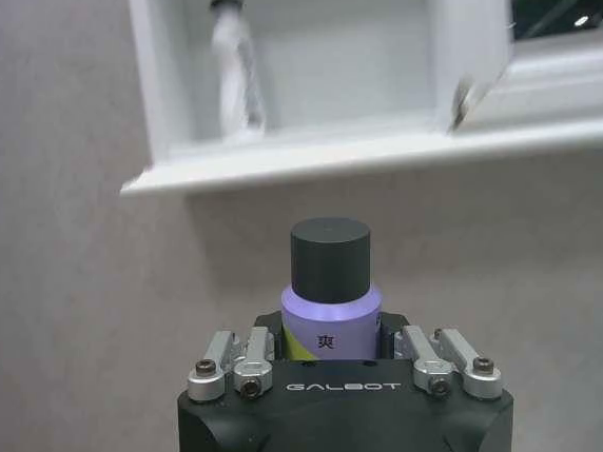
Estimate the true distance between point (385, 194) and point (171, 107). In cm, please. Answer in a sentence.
My estimate is 23.0 cm.
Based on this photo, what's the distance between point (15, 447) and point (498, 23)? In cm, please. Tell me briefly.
About 71.2 cm, straight-line.
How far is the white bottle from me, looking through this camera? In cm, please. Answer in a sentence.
That's 38.6 cm.
